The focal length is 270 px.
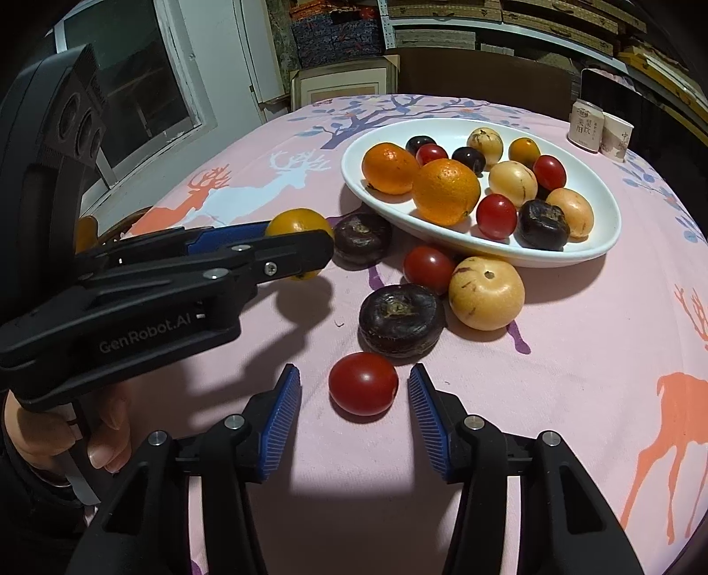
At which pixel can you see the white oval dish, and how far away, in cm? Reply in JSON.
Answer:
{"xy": [571, 259], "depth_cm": 11.4}

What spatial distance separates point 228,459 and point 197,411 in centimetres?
9.4

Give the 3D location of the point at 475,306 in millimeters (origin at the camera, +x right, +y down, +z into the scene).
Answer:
(57, 2, 121)

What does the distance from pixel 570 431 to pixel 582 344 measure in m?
0.054

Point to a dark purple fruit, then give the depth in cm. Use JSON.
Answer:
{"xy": [401, 319], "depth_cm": 12.8}

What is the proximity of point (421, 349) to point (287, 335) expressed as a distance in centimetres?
7.8

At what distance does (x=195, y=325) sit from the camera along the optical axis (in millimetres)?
62

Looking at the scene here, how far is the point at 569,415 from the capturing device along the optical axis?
99mm

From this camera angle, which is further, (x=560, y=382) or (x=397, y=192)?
(x=397, y=192)

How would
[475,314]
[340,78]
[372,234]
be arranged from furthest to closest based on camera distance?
[340,78] → [372,234] → [475,314]

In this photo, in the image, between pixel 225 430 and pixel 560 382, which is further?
pixel 560 382

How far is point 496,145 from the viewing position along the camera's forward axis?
0.675 ft

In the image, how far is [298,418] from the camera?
0.407ft

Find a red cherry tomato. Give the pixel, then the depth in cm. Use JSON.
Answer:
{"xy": [363, 389], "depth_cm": 10.6}

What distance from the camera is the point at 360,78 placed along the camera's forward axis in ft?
3.376

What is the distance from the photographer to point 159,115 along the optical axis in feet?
2.724

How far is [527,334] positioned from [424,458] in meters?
0.089

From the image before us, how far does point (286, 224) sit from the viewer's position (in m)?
0.127

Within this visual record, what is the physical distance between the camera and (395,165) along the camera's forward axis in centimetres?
18.1

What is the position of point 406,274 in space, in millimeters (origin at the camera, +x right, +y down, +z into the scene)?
(29, -15, 153)
